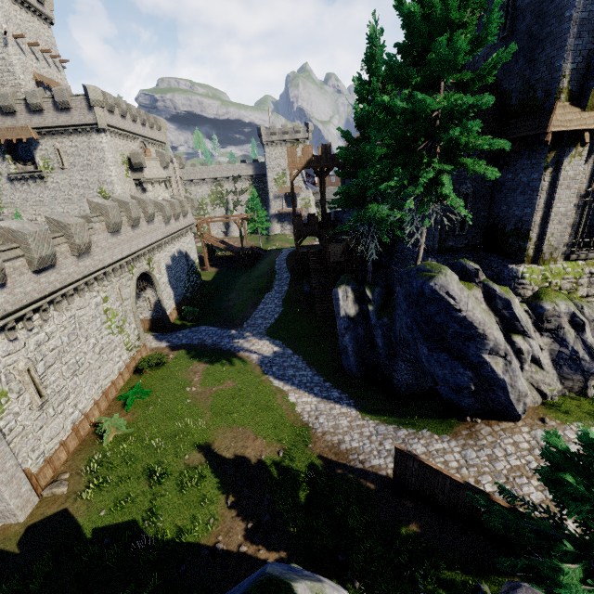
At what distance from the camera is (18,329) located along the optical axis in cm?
1367

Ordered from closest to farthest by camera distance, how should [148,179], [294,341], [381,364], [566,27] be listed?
[566,27] < [381,364] < [294,341] < [148,179]

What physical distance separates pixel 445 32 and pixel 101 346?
916 inches

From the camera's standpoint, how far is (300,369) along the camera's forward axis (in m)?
21.6

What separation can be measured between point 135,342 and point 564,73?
2894 centimetres

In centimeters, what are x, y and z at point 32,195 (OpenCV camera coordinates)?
(-3245, -1249, 3650)

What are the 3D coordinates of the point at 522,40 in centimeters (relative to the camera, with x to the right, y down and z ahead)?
(1002, -1138, 1317)

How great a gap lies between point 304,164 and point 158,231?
718 inches

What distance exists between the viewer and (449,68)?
31.4 feet

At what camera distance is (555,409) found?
12.7 m

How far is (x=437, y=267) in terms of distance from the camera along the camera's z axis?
1273 centimetres

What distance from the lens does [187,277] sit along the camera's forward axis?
36688mm

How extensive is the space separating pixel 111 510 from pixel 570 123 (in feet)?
81.0

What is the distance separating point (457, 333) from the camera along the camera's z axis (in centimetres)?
1258

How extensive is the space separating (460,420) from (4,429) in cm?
2000

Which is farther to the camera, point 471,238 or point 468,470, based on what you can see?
point 471,238

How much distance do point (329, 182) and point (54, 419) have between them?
66.7 m

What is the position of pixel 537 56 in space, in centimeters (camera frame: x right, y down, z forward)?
(1014, -1014, 1251)

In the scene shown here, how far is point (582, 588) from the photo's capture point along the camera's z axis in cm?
536

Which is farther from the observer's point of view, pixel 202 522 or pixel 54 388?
pixel 54 388

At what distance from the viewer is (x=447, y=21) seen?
9.31 metres

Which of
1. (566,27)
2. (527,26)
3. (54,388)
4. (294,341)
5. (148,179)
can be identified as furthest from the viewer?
(148,179)

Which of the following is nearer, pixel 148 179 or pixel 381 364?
pixel 381 364
